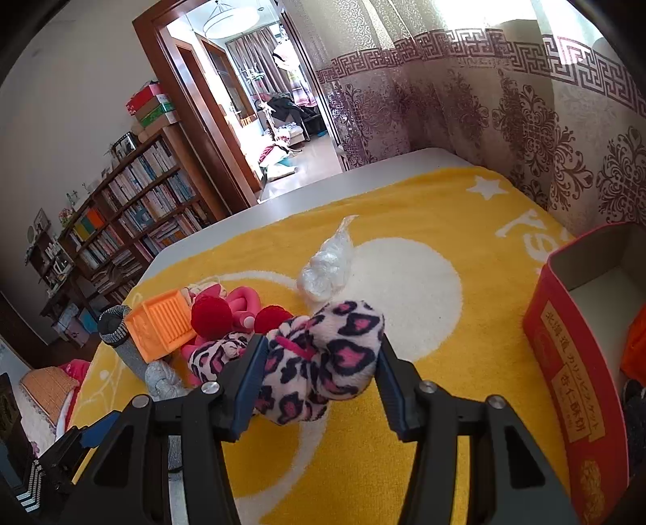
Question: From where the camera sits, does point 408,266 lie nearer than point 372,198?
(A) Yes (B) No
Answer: (A) Yes

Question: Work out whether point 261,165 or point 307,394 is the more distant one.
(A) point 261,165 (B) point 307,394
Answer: (A) point 261,165

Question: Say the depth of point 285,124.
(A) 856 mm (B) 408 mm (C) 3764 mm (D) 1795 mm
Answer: (C) 3764 mm

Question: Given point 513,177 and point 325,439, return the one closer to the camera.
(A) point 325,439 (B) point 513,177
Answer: (A) point 325,439

